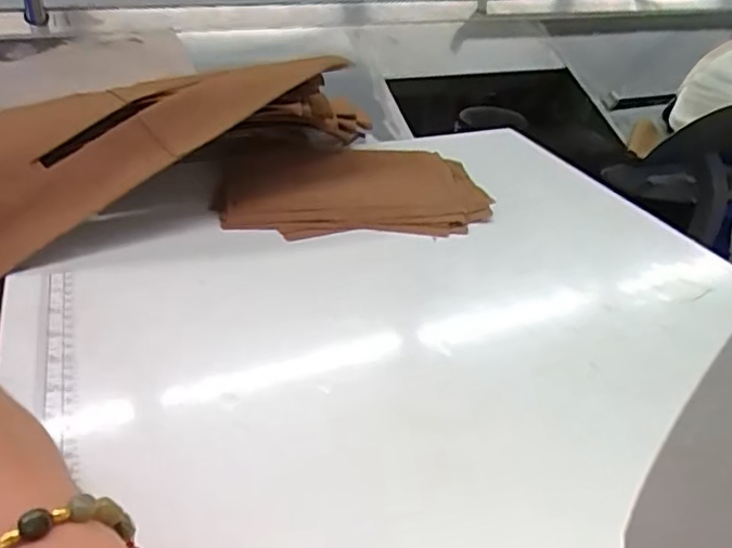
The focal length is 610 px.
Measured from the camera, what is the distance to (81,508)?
0.226 m

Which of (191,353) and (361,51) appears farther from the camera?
(361,51)

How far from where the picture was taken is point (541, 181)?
1.908 feet

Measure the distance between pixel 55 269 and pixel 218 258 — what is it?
11.7 cm

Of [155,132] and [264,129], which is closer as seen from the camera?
[155,132]

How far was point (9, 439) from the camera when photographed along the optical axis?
253mm

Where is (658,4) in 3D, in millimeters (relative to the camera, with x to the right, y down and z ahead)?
(582, -536, 1240)

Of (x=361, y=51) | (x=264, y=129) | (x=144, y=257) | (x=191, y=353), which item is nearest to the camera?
(x=144, y=257)

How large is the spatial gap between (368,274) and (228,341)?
13.1 cm

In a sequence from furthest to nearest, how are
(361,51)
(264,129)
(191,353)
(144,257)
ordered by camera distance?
(361,51) → (264,129) → (191,353) → (144,257)

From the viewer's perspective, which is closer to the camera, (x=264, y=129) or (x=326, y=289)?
(x=326, y=289)

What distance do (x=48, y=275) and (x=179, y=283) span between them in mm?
92

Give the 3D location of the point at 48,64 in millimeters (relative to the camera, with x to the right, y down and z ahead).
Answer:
(-414, -273, 784)

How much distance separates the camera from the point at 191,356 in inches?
20.07

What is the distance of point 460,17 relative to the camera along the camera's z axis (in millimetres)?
1074

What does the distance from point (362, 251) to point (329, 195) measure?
70mm

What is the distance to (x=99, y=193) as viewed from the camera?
1.538 feet

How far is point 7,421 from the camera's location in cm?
26.4

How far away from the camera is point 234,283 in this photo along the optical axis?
482 millimetres

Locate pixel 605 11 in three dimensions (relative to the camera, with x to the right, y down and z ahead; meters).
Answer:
(0.441, -0.485, 1.145)

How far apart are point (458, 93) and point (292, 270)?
672 mm

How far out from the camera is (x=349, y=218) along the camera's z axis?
51.5 centimetres

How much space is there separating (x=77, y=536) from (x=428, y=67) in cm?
98.9
